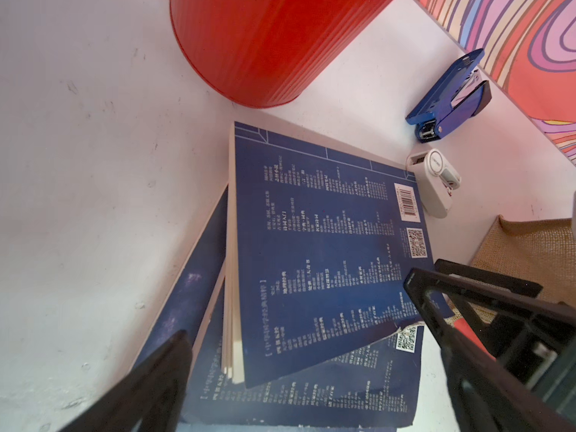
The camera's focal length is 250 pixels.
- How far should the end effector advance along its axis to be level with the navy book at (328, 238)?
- The navy book at (328, 238): 79mm.
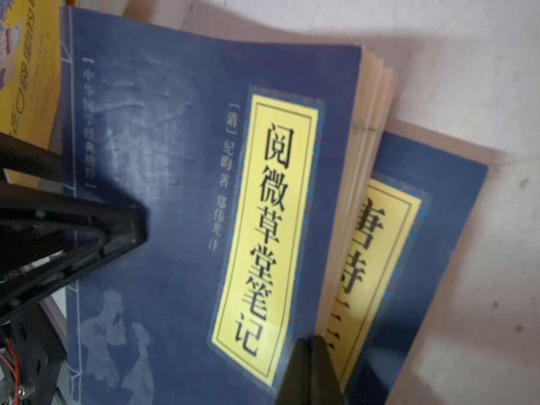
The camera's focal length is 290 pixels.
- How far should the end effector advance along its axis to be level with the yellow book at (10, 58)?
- The yellow book at (10, 58): 149mm.
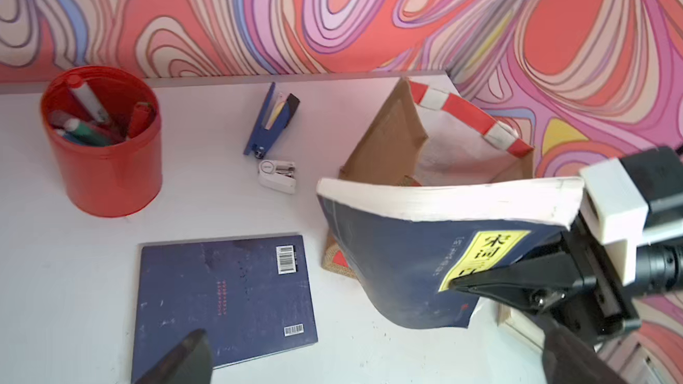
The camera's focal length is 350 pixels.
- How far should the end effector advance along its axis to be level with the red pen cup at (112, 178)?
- The red pen cup at (112, 178): 268mm.
